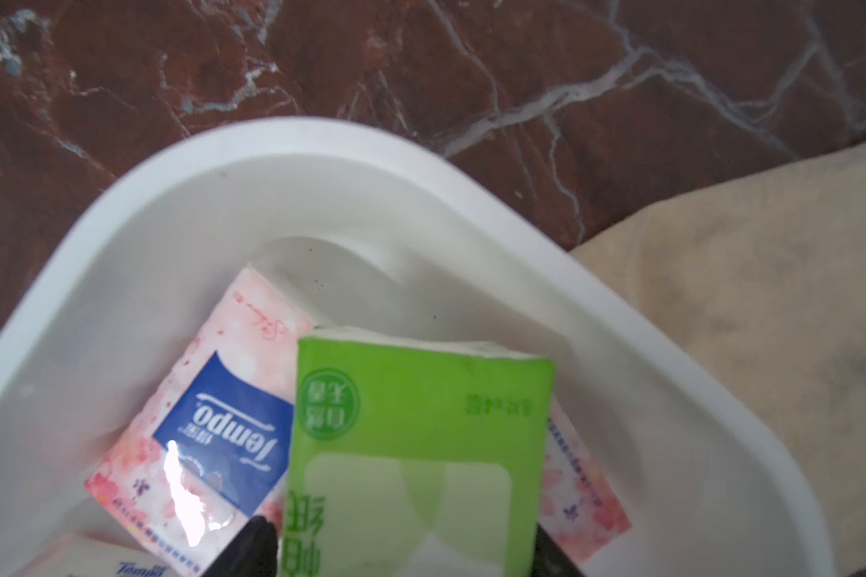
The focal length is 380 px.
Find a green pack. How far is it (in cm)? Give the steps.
Pixel: (419, 421)
Edge pixels: (288, 487), (536, 511)
Span in the image = sqrt((536 - 288)**2 + (511 - 487)**2) = 249 px
Real span ~ 4.8 cm
Depth = focal length * real span / span in the image = 380 * 4.8 / 249 = 7.3 cm
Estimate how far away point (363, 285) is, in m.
0.13
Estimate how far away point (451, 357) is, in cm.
7.3
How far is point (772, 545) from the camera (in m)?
0.08
